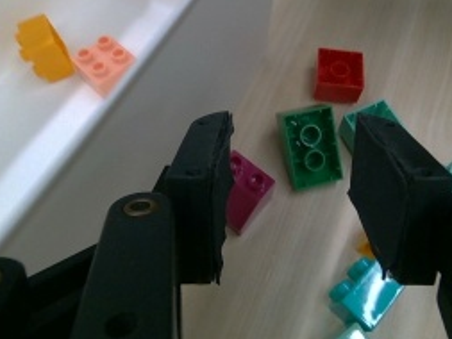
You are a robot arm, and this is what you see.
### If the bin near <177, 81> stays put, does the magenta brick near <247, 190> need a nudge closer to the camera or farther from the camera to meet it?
Closer.

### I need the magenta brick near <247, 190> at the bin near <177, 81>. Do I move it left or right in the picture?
Left.

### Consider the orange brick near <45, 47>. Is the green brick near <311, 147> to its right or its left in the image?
Right.

